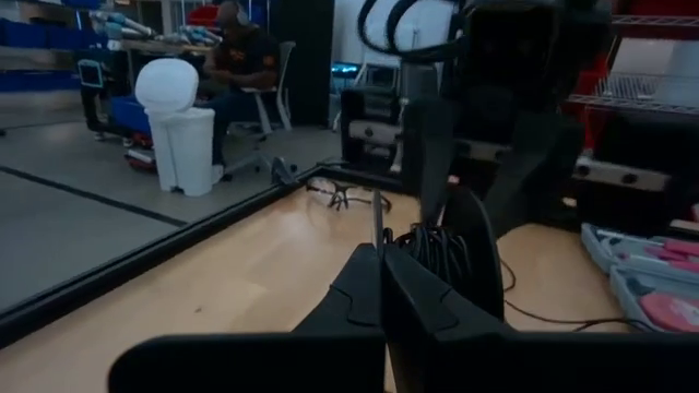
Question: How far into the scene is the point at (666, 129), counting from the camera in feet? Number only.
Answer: 0.6

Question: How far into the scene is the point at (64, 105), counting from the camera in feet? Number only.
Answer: 14.8

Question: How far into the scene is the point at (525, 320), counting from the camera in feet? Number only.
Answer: 1.1

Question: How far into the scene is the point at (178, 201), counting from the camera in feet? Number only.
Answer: 8.0

